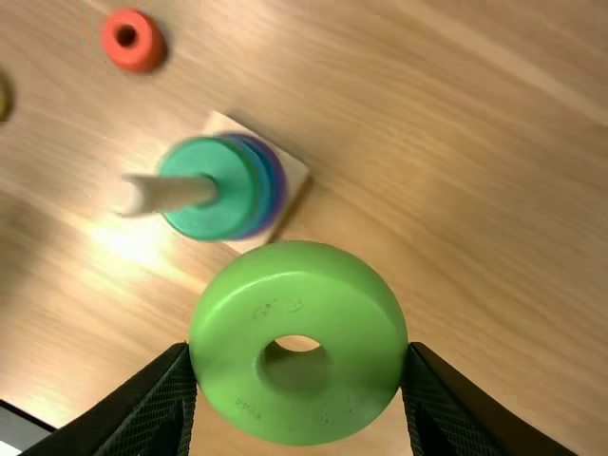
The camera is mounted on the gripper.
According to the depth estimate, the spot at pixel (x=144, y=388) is 6.9 centimetres from the camera.
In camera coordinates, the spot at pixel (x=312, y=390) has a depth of 9.3 centimetres.
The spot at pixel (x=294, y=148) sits 29.5 centimetres from the camera.
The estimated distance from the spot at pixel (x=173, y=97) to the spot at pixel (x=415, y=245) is 22.9 centimetres.
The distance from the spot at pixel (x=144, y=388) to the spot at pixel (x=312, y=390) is 4.2 centimetres.
